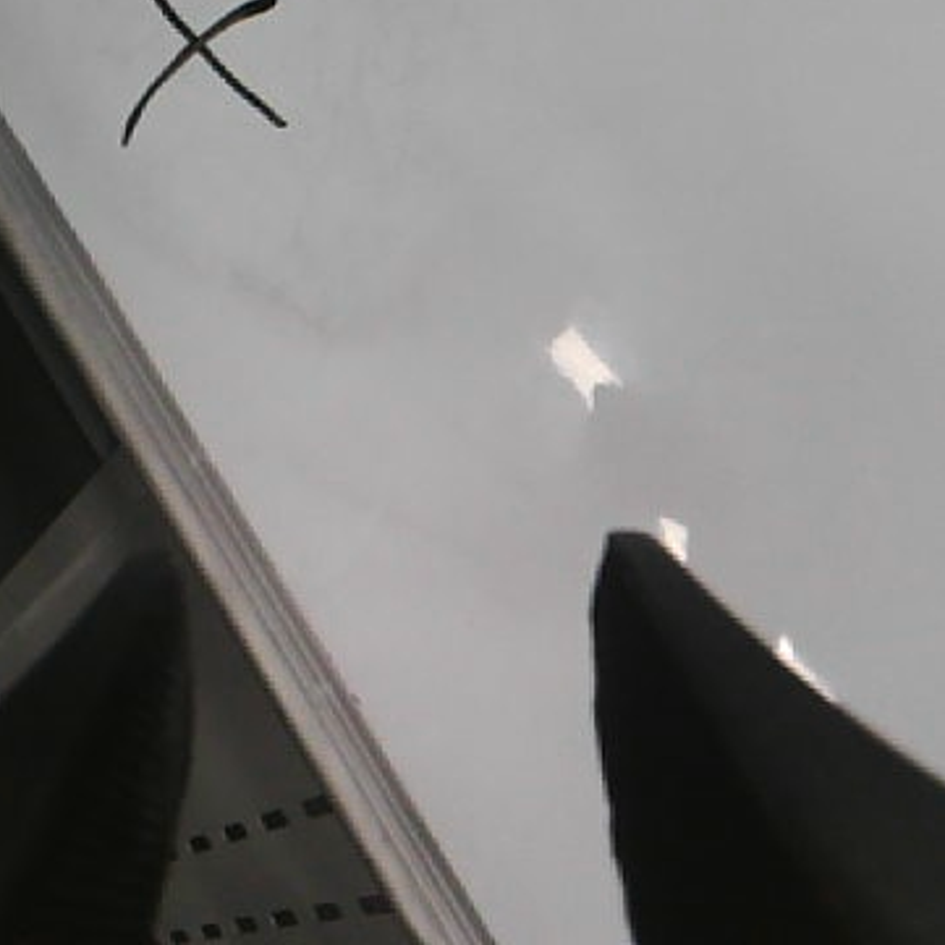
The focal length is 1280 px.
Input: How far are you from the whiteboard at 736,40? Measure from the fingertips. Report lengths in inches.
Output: 9.9 inches
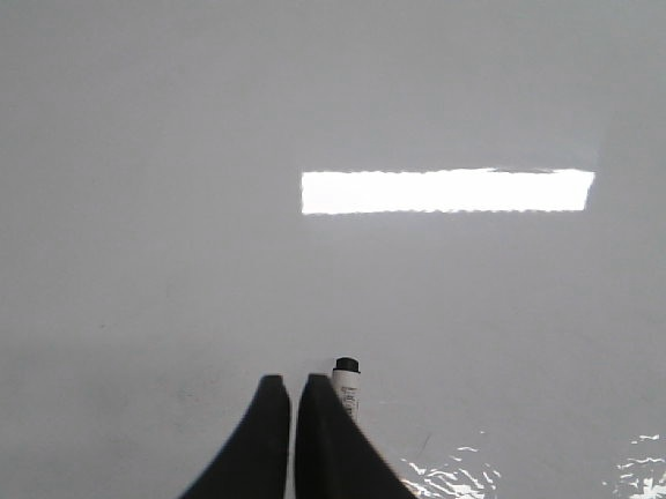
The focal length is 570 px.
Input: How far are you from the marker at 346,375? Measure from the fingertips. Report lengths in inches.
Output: 8.1 inches
